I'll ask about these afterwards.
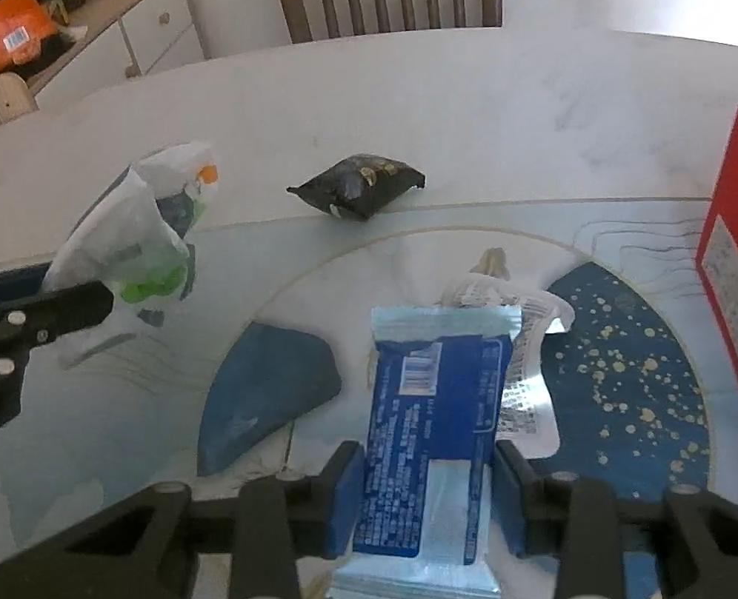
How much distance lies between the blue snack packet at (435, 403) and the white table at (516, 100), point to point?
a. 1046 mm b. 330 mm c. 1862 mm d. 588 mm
b. 330 mm
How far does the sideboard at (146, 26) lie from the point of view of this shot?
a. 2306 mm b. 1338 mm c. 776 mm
c. 776 mm
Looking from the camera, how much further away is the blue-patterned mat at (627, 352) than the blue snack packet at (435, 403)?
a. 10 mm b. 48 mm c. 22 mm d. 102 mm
d. 102 mm
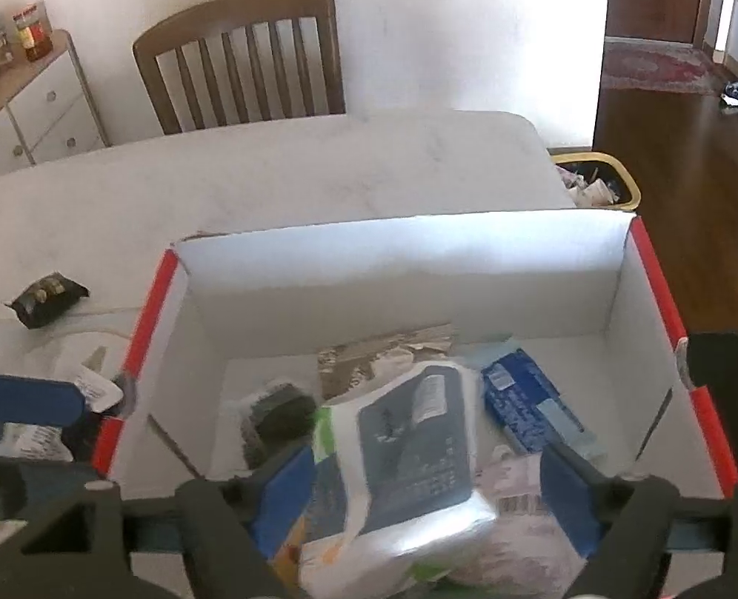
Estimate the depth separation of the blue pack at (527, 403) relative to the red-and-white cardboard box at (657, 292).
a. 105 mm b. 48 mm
b. 48 mm
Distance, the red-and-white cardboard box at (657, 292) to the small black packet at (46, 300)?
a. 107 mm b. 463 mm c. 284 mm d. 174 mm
b. 463 mm
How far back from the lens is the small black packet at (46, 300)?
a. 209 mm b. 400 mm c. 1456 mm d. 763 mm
b. 400 mm
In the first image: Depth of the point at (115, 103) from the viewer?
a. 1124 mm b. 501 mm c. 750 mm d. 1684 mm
b. 501 mm
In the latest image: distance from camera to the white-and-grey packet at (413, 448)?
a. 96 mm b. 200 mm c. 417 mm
b. 200 mm
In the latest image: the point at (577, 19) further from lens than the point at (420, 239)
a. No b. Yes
b. Yes
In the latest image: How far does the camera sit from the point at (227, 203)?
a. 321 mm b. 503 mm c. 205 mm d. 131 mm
b. 503 mm
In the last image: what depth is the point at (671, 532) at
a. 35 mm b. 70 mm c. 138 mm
b. 70 mm
